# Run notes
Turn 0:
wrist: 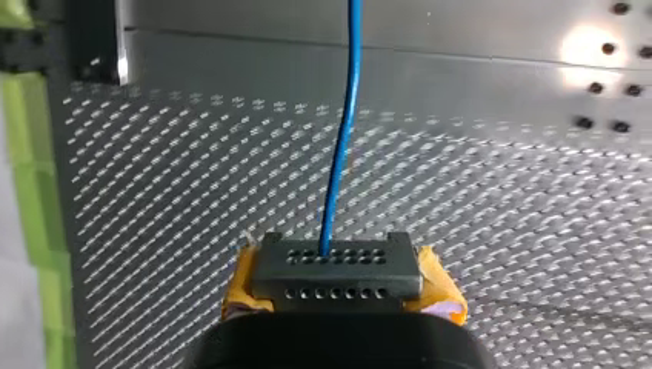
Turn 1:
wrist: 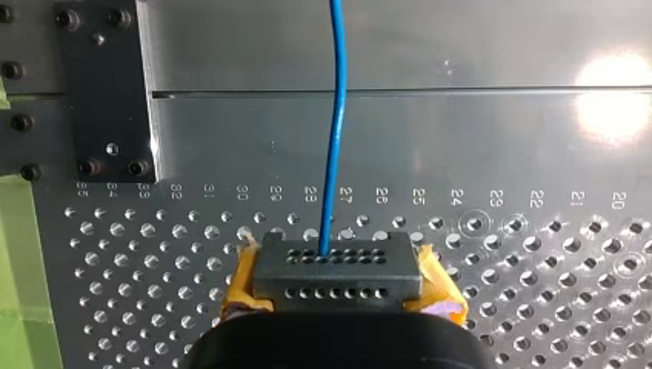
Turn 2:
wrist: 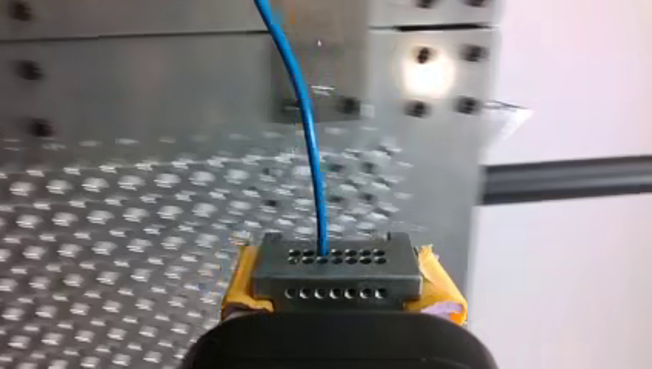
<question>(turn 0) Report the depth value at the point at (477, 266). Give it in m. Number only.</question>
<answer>0.458</answer>
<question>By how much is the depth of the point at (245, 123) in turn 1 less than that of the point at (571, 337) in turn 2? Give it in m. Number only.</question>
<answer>0.127</answer>
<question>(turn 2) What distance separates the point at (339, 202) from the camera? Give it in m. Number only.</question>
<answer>0.289</answer>
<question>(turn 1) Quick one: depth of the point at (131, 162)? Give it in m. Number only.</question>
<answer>0.263</answer>
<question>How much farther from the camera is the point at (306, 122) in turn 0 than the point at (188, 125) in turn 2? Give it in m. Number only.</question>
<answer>0.164</answer>
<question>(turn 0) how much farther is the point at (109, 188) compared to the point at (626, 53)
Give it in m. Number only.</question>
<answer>0.110</answer>
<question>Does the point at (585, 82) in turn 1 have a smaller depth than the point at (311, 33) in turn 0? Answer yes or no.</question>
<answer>yes</answer>
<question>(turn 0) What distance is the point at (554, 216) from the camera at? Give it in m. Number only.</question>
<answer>0.429</answer>
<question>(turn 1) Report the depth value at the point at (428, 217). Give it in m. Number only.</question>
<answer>0.254</answer>
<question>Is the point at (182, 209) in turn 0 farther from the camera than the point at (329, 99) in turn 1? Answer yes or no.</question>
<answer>yes</answer>
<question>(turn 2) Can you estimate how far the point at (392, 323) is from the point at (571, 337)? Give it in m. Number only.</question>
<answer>0.366</answer>
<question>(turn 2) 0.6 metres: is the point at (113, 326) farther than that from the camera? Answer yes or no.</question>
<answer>no</answer>
